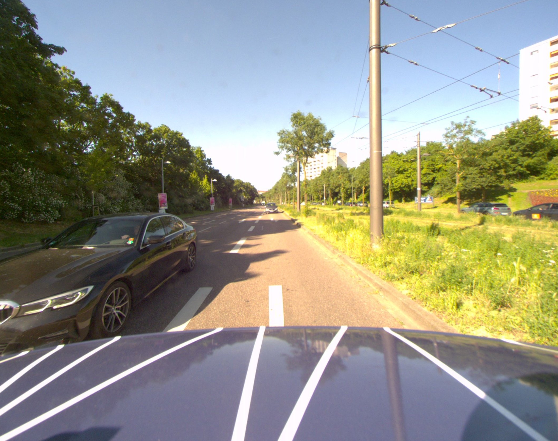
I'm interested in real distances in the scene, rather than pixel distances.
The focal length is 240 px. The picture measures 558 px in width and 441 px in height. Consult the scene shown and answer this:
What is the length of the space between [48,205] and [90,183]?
2.78 m

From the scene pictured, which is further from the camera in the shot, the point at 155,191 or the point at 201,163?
the point at 201,163

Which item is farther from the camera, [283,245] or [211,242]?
[211,242]

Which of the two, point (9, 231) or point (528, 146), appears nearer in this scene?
point (9, 231)

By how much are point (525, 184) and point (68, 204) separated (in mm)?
56079

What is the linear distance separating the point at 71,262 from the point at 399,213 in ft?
77.4

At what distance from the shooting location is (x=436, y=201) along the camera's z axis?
44715 millimetres

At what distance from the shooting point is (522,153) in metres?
37.4

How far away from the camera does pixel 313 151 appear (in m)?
17.4

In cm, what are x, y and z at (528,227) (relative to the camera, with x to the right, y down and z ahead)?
(1279, 28, 1346)

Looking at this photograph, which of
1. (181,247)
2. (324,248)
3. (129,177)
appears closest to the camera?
(181,247)

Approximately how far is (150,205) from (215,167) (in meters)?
34.1

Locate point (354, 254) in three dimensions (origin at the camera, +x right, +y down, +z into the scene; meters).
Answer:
(1.97, 0.87, 6.62)

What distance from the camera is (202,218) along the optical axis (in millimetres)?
29310

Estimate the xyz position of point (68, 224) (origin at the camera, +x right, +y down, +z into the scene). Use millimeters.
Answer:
(-14367, 280, 15444)

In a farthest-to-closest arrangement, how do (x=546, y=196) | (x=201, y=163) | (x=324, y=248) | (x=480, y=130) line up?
1. (x=201, y=163)
2. (x=546, y=196)
3. (x=480, y=130)
4. (x=324, y=248)

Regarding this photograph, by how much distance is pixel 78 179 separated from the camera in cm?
1889

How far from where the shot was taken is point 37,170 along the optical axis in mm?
17233

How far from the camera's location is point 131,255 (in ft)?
11.7

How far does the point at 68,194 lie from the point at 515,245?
2420cm

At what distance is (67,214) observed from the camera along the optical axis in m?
15.6

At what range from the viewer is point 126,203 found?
24.1 meters

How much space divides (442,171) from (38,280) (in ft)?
184
